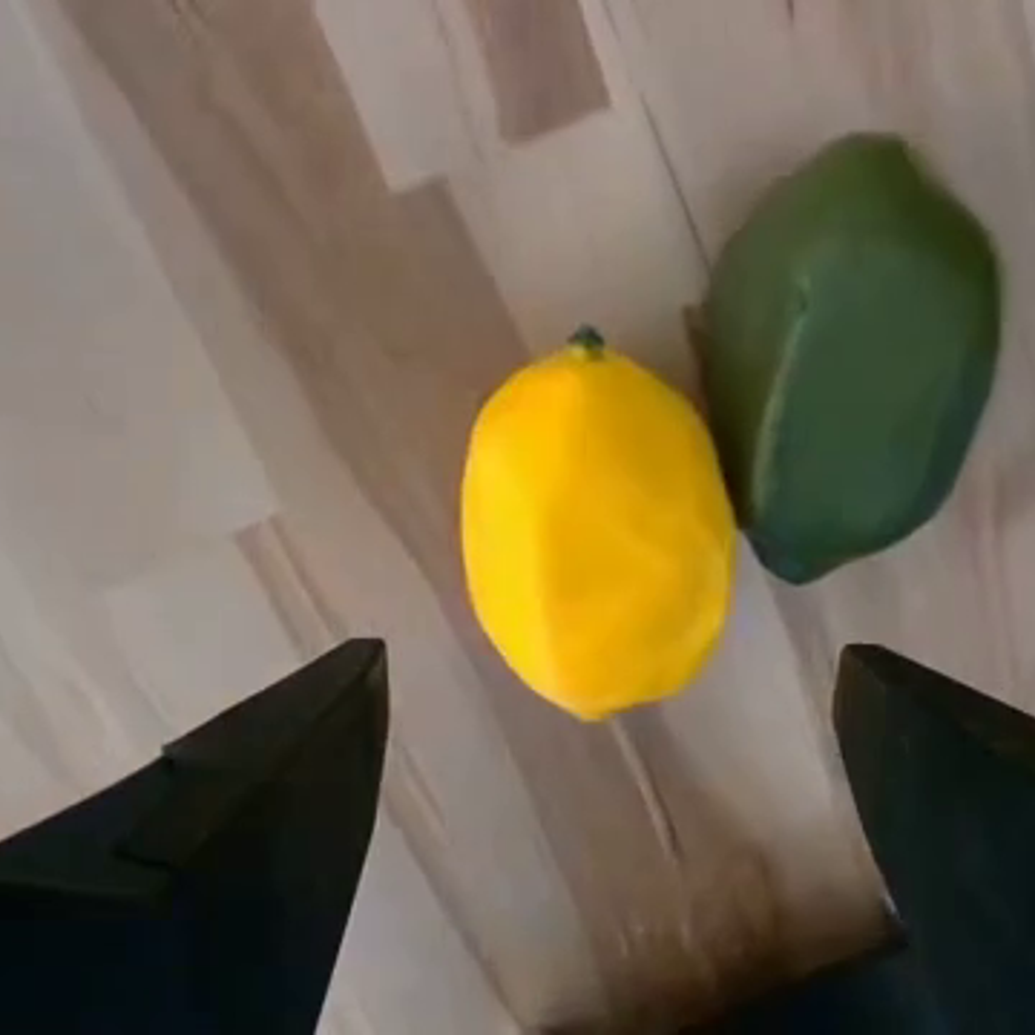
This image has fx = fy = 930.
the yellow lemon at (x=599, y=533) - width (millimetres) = 48
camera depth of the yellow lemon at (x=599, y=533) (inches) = 6
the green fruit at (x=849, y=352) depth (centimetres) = 15
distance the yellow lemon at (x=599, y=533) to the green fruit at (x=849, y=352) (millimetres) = 50
